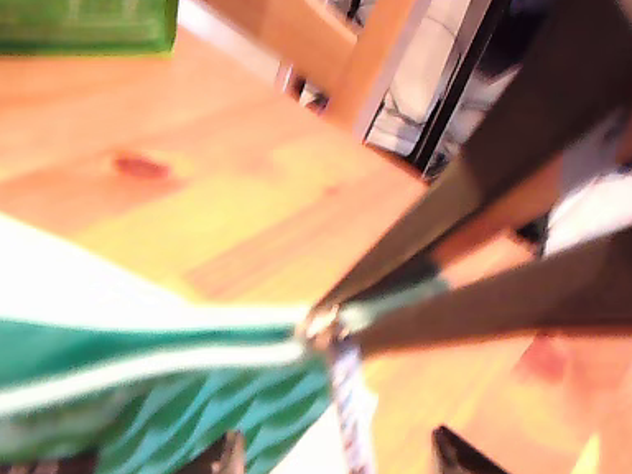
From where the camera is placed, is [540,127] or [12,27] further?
[12,27]

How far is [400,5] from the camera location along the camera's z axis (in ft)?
1.829

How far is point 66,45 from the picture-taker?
0.452m

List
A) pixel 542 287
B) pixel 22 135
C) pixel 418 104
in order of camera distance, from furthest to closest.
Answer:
pixel 418 104
pixel 22 135
pixel 542 287

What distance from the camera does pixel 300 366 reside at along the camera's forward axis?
0.451 ft

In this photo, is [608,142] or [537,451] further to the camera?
[537,451]

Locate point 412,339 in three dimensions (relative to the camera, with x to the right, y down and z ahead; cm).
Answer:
(1.8, 1.9, 14.0)

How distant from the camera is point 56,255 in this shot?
1.053ft

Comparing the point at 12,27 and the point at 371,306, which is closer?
the point at 371,306

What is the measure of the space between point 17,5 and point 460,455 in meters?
0.392

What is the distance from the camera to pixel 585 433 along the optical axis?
338 mm

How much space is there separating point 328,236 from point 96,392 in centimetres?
27.6

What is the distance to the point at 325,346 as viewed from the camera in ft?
0.448

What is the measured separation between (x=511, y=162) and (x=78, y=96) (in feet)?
1.136

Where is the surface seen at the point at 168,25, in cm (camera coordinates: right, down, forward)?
(-9.4, -13.5, 48.8)

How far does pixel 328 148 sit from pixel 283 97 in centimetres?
5.9

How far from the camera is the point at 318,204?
419mm

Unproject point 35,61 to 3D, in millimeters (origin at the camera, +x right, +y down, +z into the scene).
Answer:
(-164, -102, 445)

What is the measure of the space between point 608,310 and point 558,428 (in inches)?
9.07

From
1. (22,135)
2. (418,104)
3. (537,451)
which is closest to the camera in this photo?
(537,451)

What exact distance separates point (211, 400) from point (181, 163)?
0.288 metres

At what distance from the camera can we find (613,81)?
124mm

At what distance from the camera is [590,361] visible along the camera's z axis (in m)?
0.384
